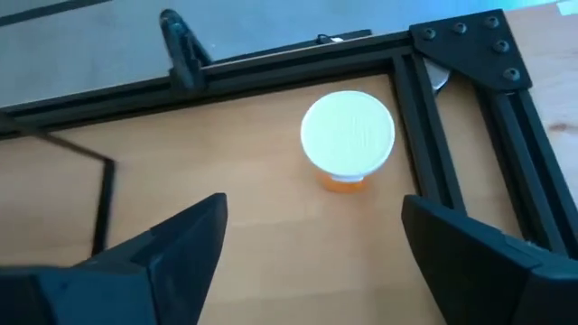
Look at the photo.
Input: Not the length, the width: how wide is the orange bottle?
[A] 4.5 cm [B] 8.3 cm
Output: A
